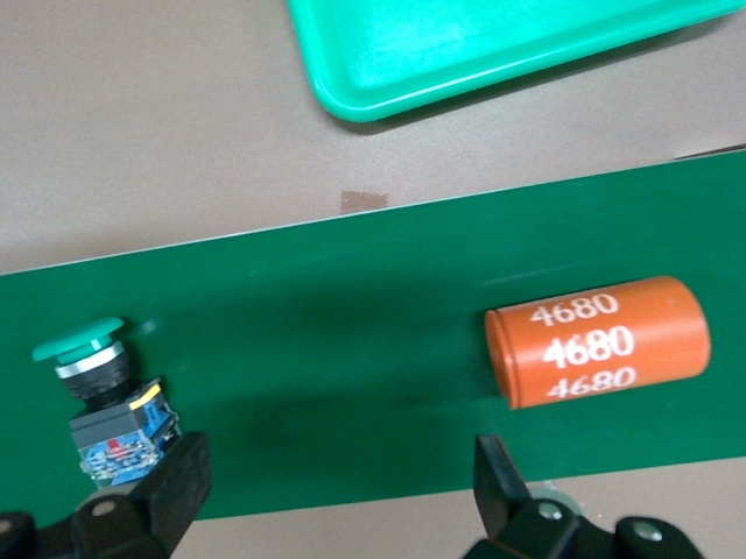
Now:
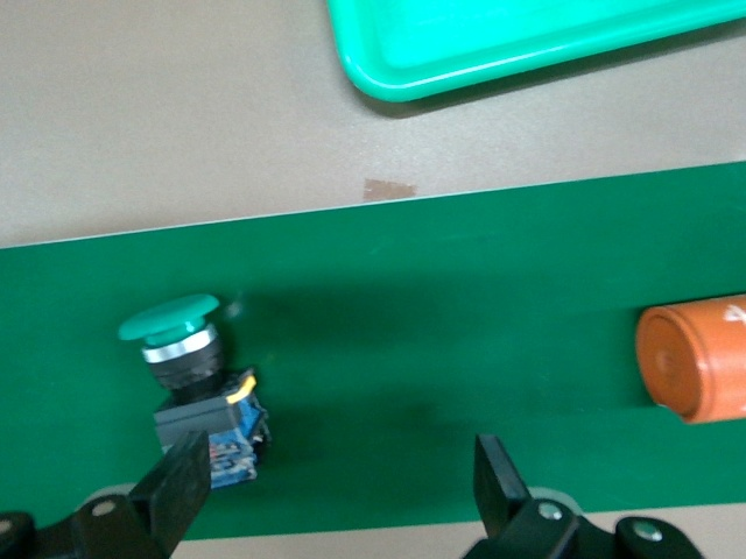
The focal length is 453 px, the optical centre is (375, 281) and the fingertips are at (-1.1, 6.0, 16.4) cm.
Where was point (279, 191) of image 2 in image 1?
[265, 206]
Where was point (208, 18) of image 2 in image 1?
[192, 53]
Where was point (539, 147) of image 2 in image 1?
[496, 154]
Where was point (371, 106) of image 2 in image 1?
[342, 125]
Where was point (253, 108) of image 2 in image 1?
[237, 133]
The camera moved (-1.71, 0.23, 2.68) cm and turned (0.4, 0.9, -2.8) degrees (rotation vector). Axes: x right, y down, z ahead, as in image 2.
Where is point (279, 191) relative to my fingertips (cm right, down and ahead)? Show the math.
In image 1: (265, 206)
Lens distortion: small
With the camera's turn undone = (265, 206) rotated by (-0.4, -0.9, 2.8) degrees = (261, 203)
Shift in x = 261 - 279 = -18 px
Pixels from centre = 261 - 375 = -114 px
Depth = (focal length * move right - pixels from centre * move ahead) / shift = (453 * (-1.71) - (-114) * 2.68) / (-18) = (-774.63 - (-305.52)) / (-18) = -469.11 / (-18) = 26.1 cm
Right of the camera = (x - centre x) * depth / focal length = (279 - 375) * 26.1 / 453 = -5.5 cm
Down from the camera = (y - centre y) * depth / focal length = (191 - 281) * 26.1 / 453 = -5.2 cm
From the fingertips = (right, down, depth) - fingertips = (-5.5, -5.2, 26.1) - (-1.1, 6.0, 16.4) = (-4.4, -11.2, 9.7) cm
Between the fingers? no
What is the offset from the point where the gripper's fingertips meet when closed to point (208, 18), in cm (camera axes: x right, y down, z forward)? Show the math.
In image 1: (192, 53)
Lens distortion: small
With the camera's turn undone = (192, 53) rotated by (-0.4, -0.9, 2.8) degrees = (196, 47)
Shift in y = 47 - 18 = 29 px
Pixels from centre = 47 - 281 = -234 px
Depth = (focal length * move down - pixels from centre * move ahead) / shift = (453 * 0.23 - (-234) * 2.68) / 29 = (104.19 - (-627.12)) / 29 = 731.31 / 29 = 25.2 cm
Right of the camera ~ -9.5 cm
Down from the camera ~ -14.9 cm
From the fingertips = (right, down, depth) - fingertips = (-9.5, -14.9, 25.2) - (-1.1, 6.0, 16.4) = (-8.4, -20.9, 8.8) cm
Between the fingers? no
